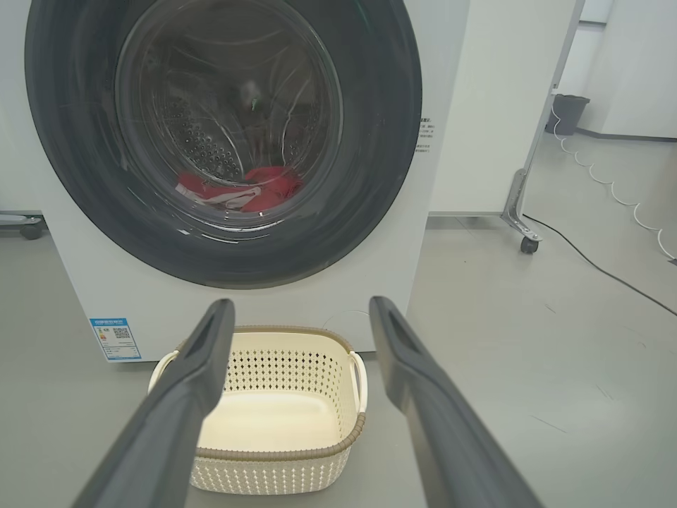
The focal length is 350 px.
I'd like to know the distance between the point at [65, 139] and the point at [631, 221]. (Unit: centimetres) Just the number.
195

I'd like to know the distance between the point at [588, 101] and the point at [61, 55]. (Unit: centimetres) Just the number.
359

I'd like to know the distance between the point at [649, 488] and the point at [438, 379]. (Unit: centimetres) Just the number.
74

